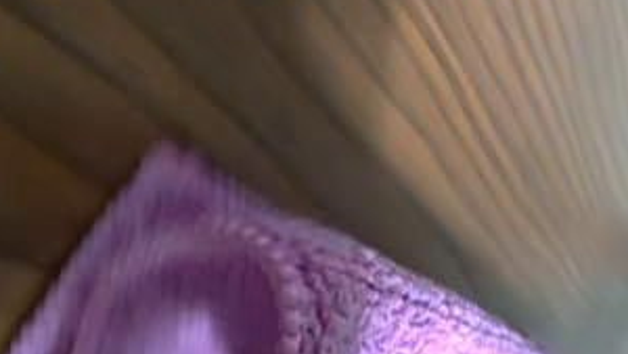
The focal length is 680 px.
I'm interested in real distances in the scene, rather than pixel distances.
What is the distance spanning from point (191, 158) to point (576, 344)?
34.5 cm

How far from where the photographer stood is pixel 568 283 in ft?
1.045

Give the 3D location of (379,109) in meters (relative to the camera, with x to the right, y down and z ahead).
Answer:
(0.013, -0.014, 0.143)

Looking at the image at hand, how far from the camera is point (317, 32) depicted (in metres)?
0.118

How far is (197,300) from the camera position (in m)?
0.111

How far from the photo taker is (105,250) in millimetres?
101

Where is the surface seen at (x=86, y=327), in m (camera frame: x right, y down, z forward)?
(-0.035, 0.023, 0.102)

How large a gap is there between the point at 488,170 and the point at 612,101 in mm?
82

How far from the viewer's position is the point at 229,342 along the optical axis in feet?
0.378

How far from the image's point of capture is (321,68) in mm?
123

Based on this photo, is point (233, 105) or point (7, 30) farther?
point (233, 105)

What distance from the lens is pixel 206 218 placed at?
11.0cm

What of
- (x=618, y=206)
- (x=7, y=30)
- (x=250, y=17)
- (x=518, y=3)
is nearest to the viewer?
(x=7, y=30)

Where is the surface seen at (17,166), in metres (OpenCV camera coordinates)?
(-0.039, -0.001, 0.086)

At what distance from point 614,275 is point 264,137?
32.0cm

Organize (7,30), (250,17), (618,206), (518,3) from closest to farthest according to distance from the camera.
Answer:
(7,30)
(250,17)
(518,3)
(618,206)

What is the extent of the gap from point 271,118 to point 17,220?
4.7 centimetres

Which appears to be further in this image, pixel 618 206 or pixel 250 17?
pixel 618 206

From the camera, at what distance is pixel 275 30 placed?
0.361 feet

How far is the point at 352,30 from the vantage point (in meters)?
0.125

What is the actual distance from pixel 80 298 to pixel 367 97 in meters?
0.068

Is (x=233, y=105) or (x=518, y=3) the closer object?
(x=233, y=105)
